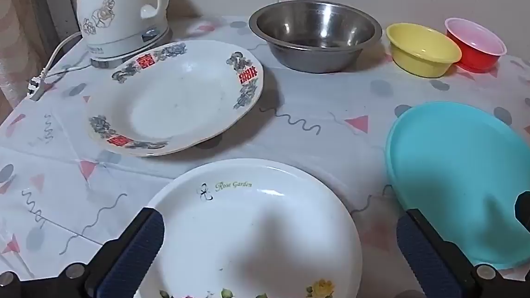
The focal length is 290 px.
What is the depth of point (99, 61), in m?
0.38
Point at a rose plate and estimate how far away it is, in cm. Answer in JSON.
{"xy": [177, 94], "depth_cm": 32.3}
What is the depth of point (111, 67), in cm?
38.5
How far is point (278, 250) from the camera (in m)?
0.19
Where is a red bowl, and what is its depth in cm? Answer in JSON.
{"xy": [468, 36], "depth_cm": 39.9}
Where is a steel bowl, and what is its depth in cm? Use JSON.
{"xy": [311, 36], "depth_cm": 41.4}
